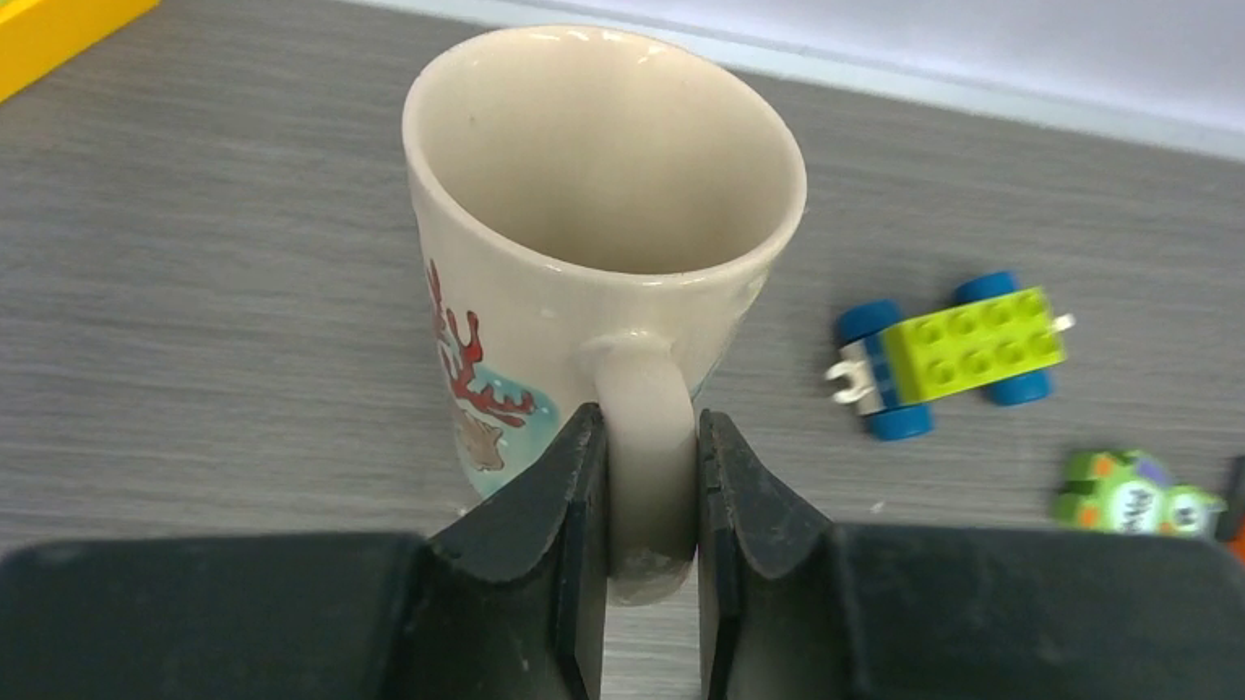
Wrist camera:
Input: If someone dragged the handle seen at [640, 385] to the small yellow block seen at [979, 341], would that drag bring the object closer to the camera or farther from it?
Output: Farther.
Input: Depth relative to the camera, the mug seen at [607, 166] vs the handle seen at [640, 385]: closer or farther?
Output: Farther.
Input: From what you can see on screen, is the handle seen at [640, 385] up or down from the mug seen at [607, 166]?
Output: Down.
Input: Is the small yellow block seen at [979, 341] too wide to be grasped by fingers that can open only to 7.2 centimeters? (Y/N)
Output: N.
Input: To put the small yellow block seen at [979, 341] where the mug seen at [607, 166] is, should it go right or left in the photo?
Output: Left.
